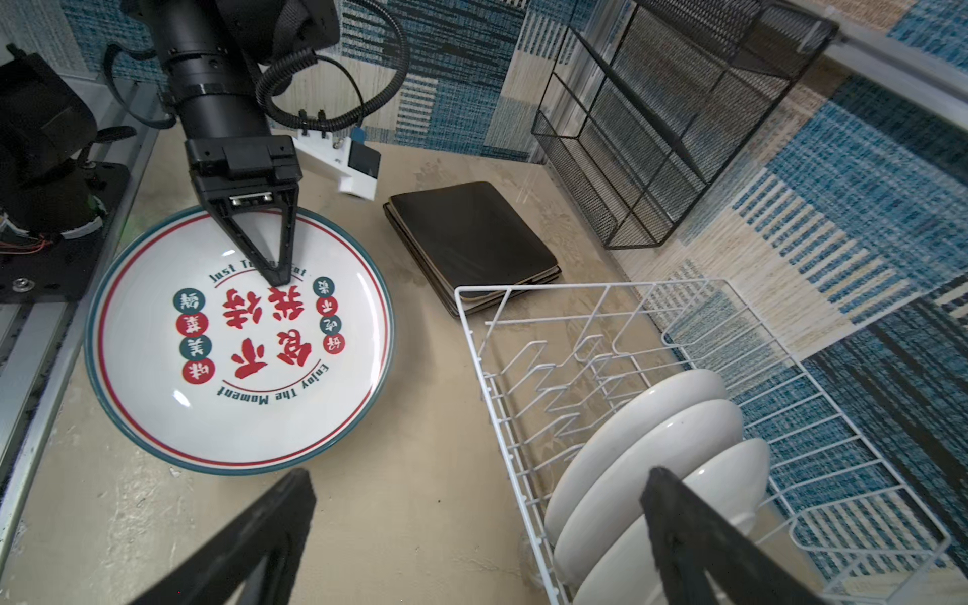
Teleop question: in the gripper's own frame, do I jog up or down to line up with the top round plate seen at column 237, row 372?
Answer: down
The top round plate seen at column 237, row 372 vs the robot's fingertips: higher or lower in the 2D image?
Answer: higher
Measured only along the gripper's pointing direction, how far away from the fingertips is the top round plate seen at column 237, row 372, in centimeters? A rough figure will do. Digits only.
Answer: 16
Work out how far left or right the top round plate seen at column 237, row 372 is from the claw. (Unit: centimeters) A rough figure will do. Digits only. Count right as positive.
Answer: -19
